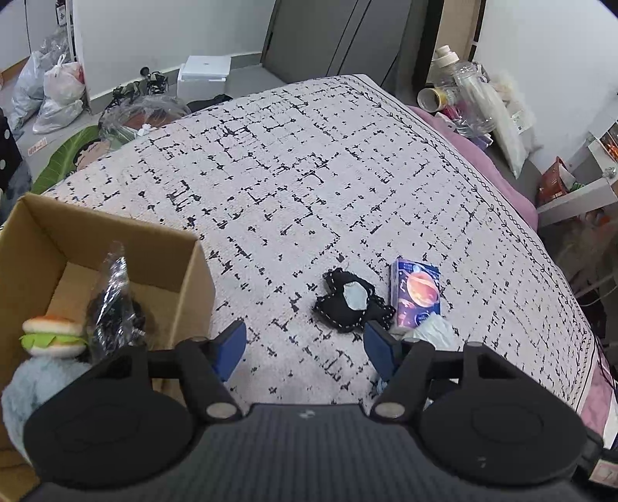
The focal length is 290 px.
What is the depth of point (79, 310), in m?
0.182
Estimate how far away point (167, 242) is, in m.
0.152
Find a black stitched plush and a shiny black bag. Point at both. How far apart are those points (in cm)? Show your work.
Black stitched plush: at (348, 301), depth ≈ 23.6 cm
Shiny black bag: at (114, 305), depth ≈ 14.8 cm
Gap across the image ≈ 15.4 cm
Depth gap = 23.6 - 14.8 = 8.8 cm
Total distance = √(gap across the image² + depth gap²) = √(15.4² + 8.8²) = 17.7 cm
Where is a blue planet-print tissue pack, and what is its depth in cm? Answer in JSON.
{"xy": [419, 290], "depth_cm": 25.5}
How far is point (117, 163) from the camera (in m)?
0.249
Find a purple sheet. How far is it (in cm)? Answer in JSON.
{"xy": [484, 165], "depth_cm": 48.1}
